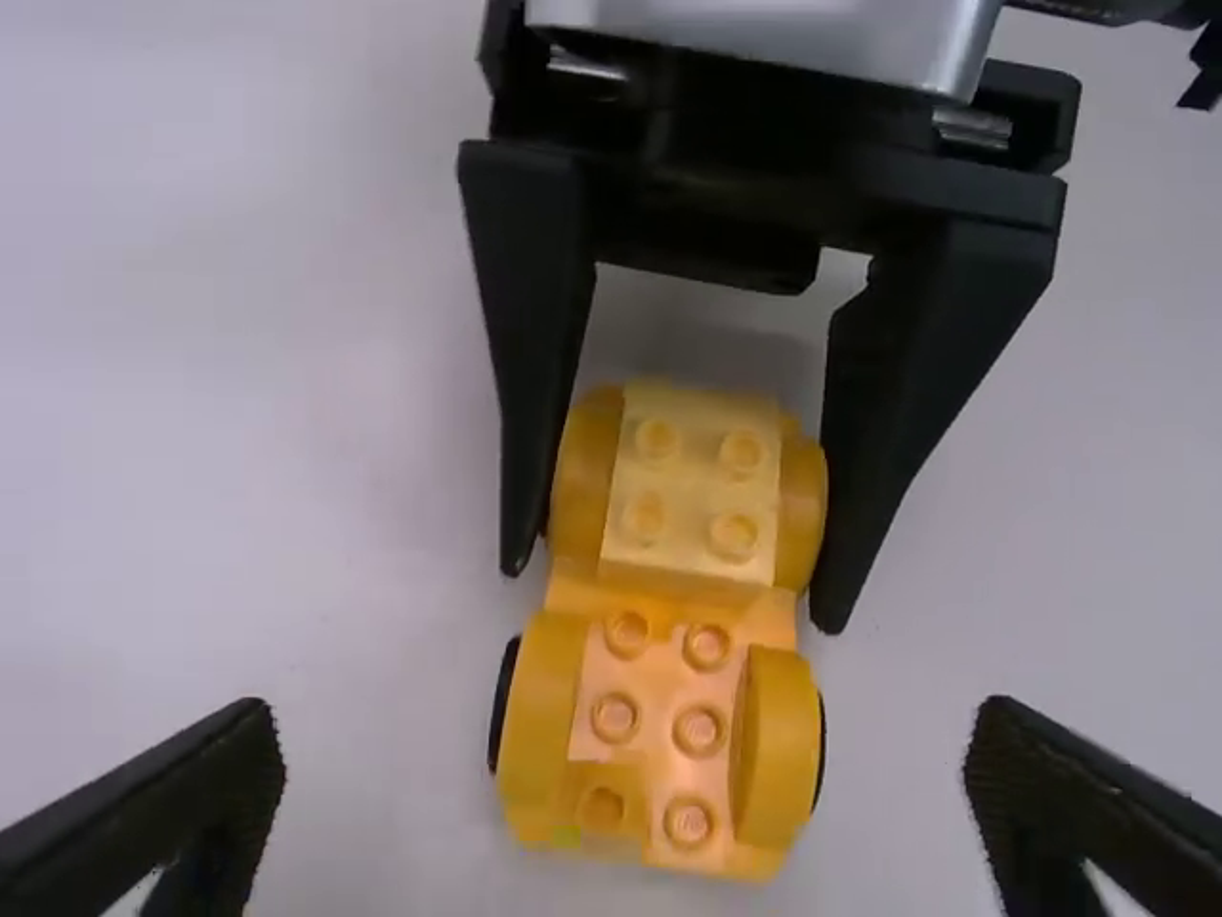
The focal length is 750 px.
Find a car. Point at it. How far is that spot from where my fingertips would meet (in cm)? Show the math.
Where the fingertips would meet: pixel (631, 736), depth ≈ 9.5 cm
Car: pixel (669, 598), depth ≈ 14.6 cm
Ahead = object depth - fingertip depth = 14.6 - 9.5 = 5.1 cm
Right of the fingertips ≈ 0.8 cm
Down from the fingertips ≈ -0.8 cm
Total distance = sqrt(ahead^2 + right^2 + down^2) = sqrt(5.1^2 + 0.8^2 + (-0.8)^2) = 5.2 cm
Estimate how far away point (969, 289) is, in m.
0.123
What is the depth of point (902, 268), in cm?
14.0
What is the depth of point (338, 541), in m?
0.171
